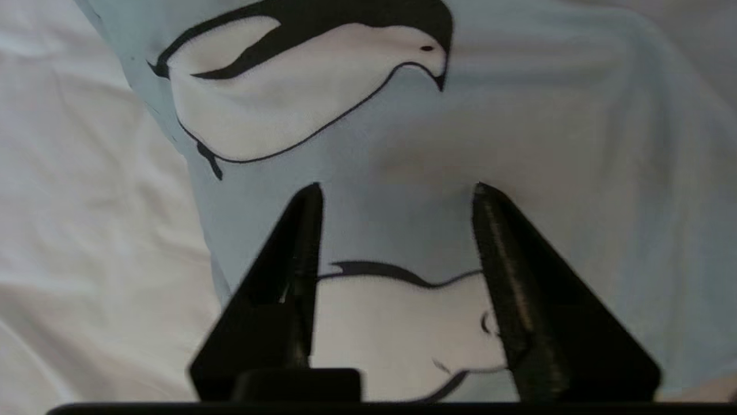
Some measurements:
point (160,272) depth (from camera): 0.29 meters
point (114,291) distance from viewpoint: 0.29 meters
direct distance point (146,165)–point (139,298): 0.11 meters
measured depth of point (146,165): 0.29 meters
point (139,298) distance from lens: 0.29 meters
estimated depth of point (141,148): 0.29 meters
depth at point (22,272): 0.29 meters
point (105,208) to point (141,148) straight line: 0.06 meters
